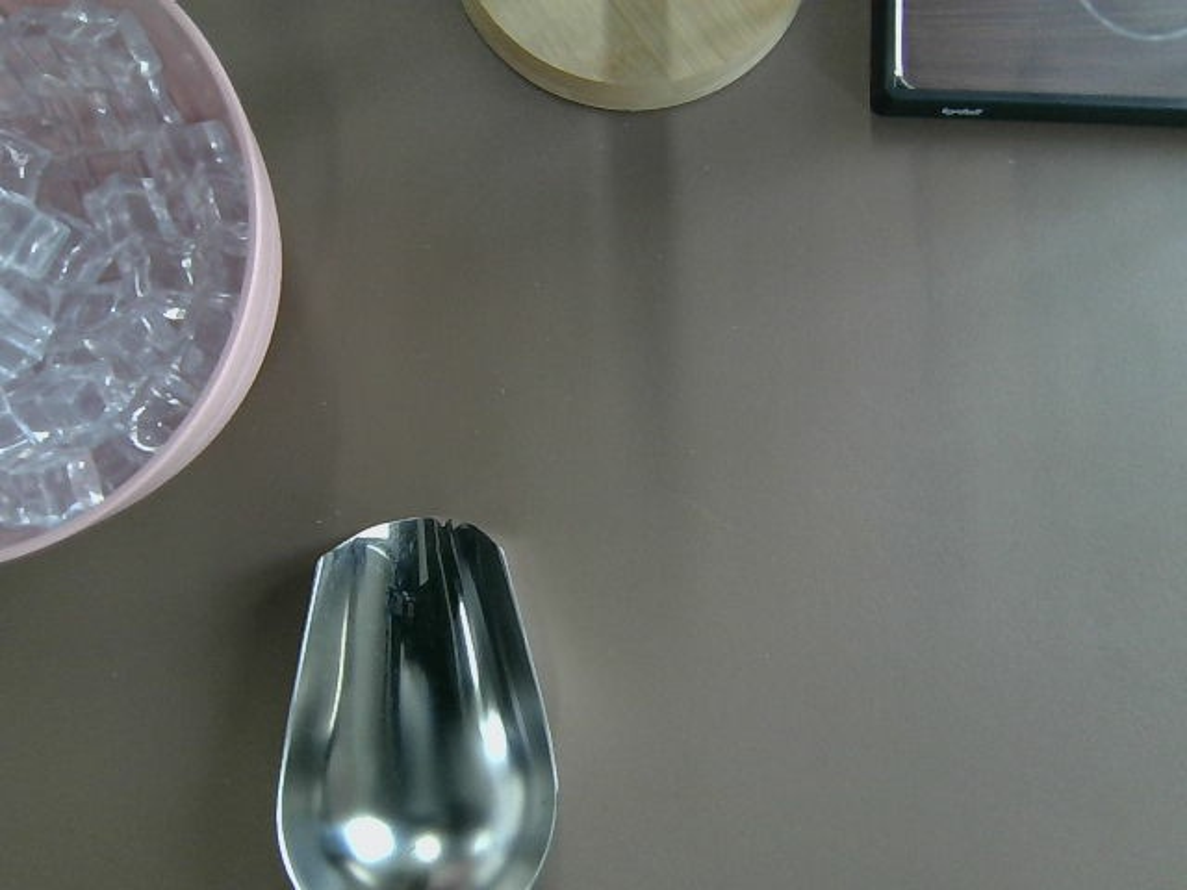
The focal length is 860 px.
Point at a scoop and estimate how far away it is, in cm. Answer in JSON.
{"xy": [418, 770], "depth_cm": 30.7}
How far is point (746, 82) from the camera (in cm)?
35.1
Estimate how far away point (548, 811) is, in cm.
29.8
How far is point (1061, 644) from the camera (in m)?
0.340
